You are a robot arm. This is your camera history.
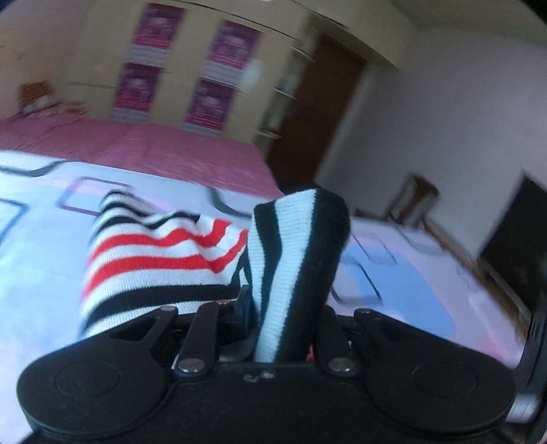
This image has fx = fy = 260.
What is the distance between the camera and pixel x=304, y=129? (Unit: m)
3.09

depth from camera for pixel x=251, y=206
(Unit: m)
0.52

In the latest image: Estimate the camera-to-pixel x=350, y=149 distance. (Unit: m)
3.07

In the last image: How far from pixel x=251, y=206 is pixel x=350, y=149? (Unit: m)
2.97

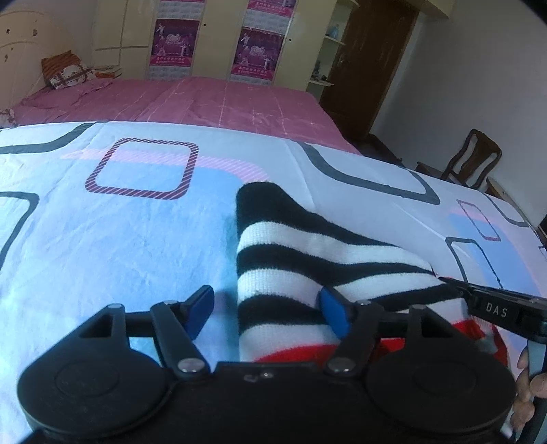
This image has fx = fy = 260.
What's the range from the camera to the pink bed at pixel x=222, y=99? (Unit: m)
1.16

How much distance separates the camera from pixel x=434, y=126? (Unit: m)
2.07

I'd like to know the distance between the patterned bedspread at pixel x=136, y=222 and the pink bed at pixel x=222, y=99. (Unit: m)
1.19

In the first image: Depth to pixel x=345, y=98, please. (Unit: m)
2.96

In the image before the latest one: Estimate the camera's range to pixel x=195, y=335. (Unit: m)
0.07

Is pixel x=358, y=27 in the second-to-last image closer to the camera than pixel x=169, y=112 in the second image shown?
No

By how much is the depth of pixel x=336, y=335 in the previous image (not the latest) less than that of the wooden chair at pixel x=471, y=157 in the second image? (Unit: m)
1.54

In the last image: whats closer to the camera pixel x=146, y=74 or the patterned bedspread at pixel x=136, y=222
patterned bedspread at pixel x=136, y=222

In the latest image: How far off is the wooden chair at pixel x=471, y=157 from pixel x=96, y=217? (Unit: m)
2.51

